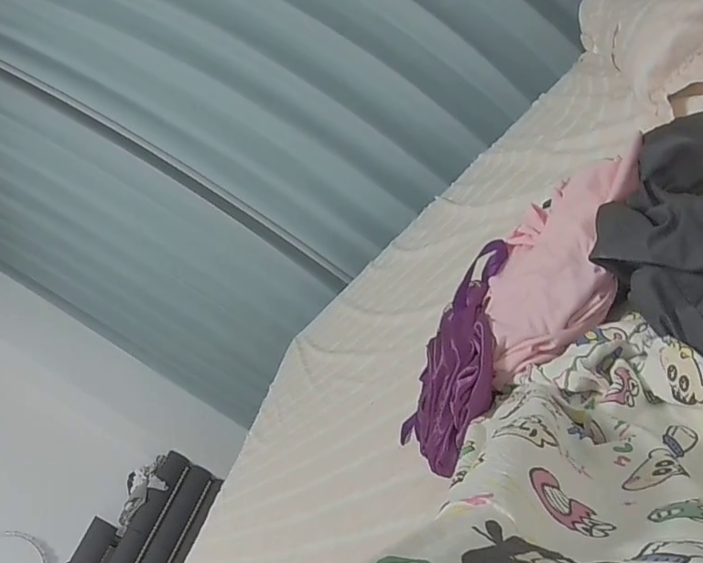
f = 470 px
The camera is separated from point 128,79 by 179.5 cm.
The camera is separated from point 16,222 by 247.4 cm.
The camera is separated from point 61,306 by 288.1 cm.
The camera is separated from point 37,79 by 185.8 cm.
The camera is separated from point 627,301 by 47.0 cm.
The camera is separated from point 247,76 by 171.0 cm.
